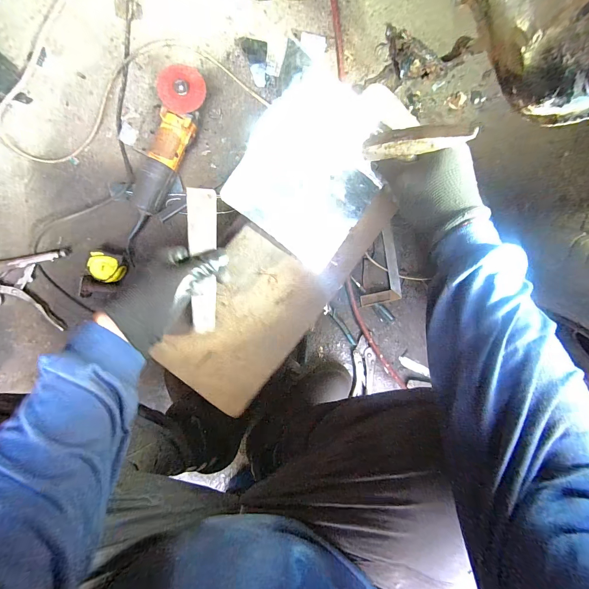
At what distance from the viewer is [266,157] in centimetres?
37.3

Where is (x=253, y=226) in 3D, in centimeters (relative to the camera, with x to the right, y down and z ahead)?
(-5.5, -9.1, 38.4)

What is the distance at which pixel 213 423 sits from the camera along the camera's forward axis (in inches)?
22.02

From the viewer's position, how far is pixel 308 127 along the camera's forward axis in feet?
1.26

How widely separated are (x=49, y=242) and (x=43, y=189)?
11.4 centimetres

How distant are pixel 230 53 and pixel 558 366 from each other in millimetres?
804

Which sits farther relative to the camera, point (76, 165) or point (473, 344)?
point (76, 165)

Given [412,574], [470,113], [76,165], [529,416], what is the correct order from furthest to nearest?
[470,113] > [76,165] > [412,574] > [529,416]

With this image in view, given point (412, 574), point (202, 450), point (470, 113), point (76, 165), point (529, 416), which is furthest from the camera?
point (470, 113)

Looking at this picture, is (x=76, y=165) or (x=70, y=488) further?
(x=76, y=165)

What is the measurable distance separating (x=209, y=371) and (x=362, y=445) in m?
0.22

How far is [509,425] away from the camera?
22.6 centimetres

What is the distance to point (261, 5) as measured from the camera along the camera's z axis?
63.1 cm

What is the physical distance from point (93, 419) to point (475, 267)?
379 mm

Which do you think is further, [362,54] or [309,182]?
[362,54]

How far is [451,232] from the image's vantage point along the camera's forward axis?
0.28 m

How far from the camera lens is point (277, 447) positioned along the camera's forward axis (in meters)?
0.56

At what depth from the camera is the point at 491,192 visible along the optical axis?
76.4 cm

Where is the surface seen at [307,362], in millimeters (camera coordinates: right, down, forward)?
(31, 166, 696)

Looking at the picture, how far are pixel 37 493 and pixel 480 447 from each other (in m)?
0.35

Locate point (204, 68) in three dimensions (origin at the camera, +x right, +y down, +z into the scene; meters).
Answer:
(-0.197, -0.496, 0.633)

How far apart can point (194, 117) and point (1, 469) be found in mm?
611

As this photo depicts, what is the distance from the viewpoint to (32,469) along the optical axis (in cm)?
22.4
